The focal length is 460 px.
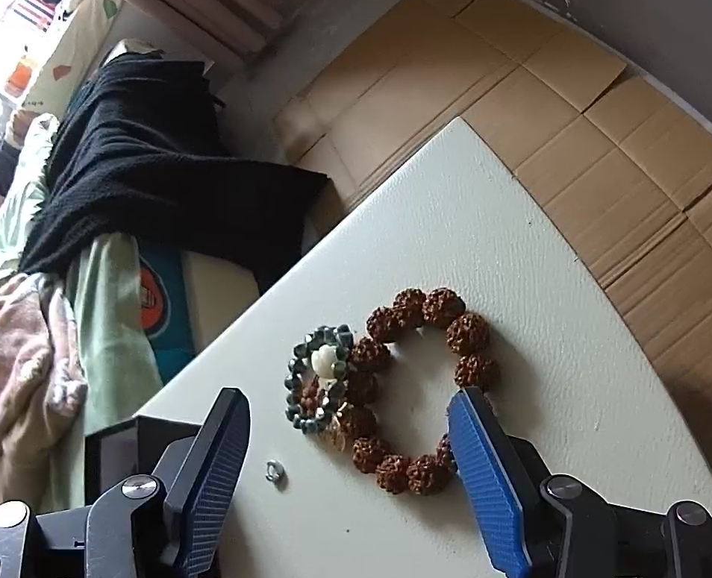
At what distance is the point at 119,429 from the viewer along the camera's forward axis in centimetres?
30.5

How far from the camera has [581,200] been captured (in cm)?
62.3

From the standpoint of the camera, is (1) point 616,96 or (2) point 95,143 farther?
(2) point 95,143

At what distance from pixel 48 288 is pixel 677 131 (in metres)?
0.998

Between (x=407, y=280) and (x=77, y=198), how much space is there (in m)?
0.649

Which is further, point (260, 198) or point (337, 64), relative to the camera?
point (337, 64)

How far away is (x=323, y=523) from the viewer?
0.226m

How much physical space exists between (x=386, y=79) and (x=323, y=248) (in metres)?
0.838

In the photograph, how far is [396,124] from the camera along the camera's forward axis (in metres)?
0.920

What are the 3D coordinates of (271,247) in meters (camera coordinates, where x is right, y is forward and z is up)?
(-0.170, 0.912, 0.084)

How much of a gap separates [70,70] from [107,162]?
921 mm

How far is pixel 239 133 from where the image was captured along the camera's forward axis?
1329mm

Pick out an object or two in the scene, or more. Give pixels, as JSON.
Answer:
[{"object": "brown bead bracelet", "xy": [416, 388]}]

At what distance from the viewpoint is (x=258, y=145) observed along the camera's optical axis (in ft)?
4.056

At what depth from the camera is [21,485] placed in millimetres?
475

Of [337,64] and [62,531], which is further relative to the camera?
[337,64]

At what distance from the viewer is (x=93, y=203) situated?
0.636 metres

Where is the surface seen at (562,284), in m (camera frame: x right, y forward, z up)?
(0.088, 0.182, 0.002)
